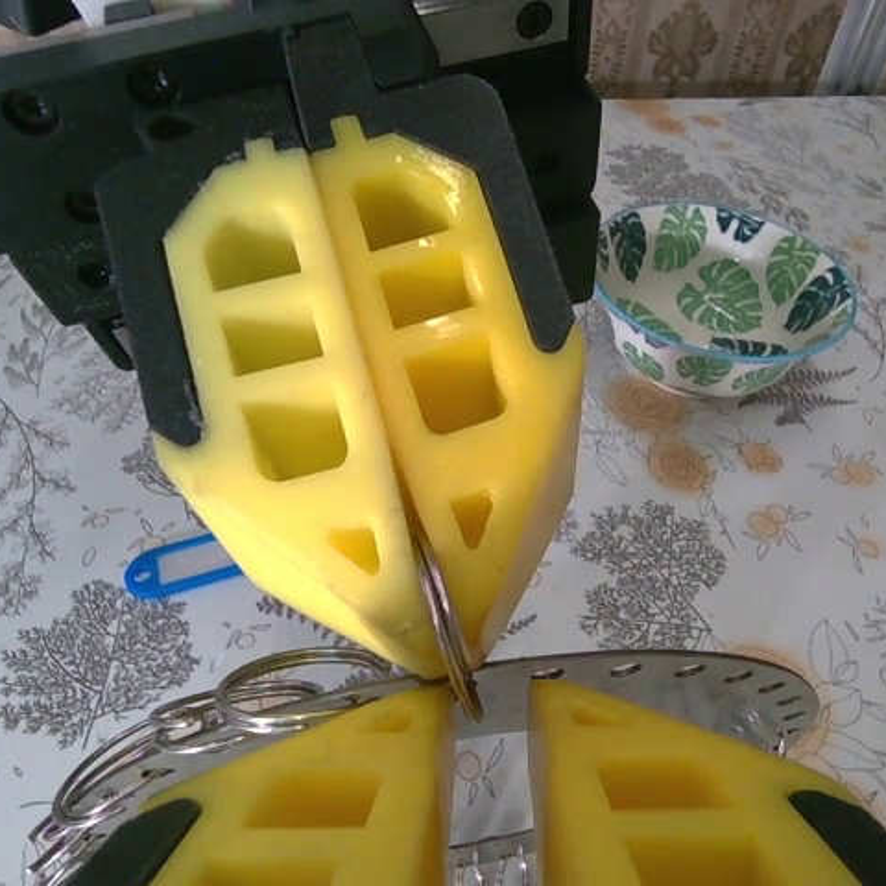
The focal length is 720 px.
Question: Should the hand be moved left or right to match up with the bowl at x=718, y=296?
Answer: Right for the bowl at x=718, y=296.

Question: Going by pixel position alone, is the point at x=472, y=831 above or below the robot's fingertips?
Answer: The point at x=472, y=831 appears below the robot's fingertips in the picture.

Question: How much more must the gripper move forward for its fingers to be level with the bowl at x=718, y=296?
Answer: Something like 30.3 cm.

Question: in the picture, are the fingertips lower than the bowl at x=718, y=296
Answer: Yes.

